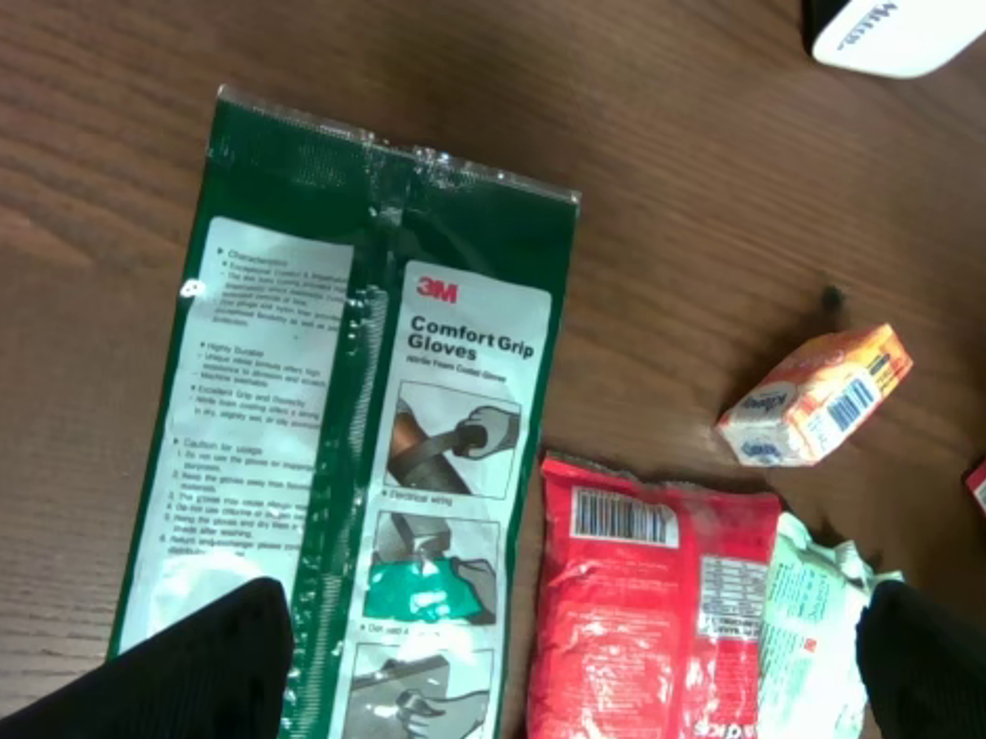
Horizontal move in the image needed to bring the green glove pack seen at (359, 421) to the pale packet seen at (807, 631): right.
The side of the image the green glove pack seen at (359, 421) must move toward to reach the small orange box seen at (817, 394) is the right.
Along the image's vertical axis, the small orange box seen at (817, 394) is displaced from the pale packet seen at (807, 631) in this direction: up.
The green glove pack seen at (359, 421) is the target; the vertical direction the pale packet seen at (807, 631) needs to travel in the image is up.
